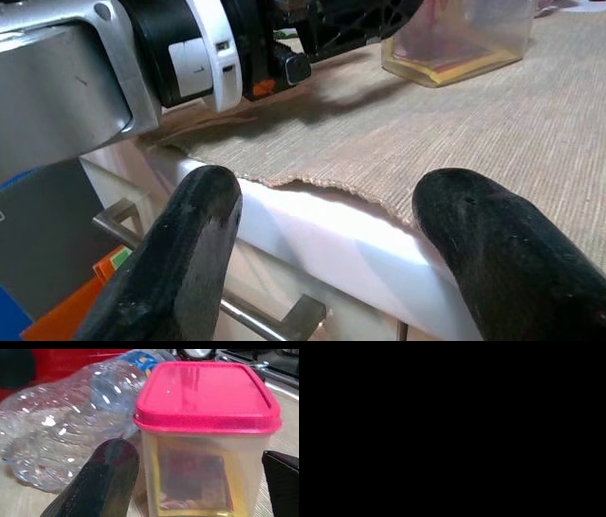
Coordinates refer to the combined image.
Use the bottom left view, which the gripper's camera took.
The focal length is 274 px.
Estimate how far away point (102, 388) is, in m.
0.20
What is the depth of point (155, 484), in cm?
14.0
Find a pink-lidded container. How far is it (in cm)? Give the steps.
Pixel: (206, 445)
Opposite edges: (142, 443), (265, 448)
Apparent size = √((265 - 142)² + (448 - 443)²) = 123 px
Actual size ≈ 5.8 cm
Distance from the camera = focal length × actual size / apparent size = 274 × 5.8 / 123 = 12.9 cm
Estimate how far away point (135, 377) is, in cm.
22.3
